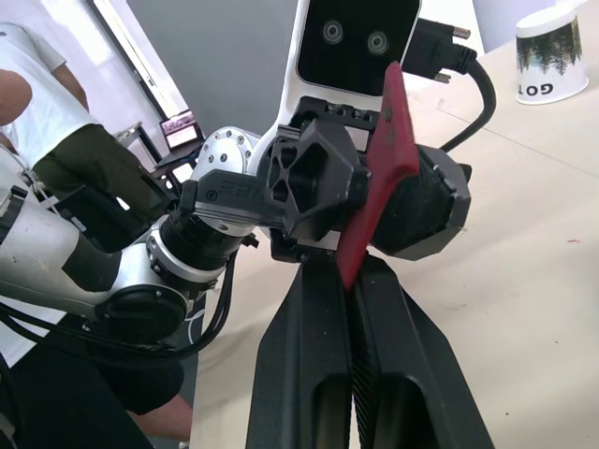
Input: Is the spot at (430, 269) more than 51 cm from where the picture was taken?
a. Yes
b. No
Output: b
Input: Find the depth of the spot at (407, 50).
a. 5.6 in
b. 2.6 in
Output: a
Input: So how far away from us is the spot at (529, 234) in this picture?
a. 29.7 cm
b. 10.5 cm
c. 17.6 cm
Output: a
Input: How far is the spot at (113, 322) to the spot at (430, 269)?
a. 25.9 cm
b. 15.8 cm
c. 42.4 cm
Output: a
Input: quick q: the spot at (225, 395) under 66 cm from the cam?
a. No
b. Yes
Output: b
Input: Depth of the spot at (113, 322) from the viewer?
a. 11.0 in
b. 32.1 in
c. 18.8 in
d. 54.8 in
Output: a
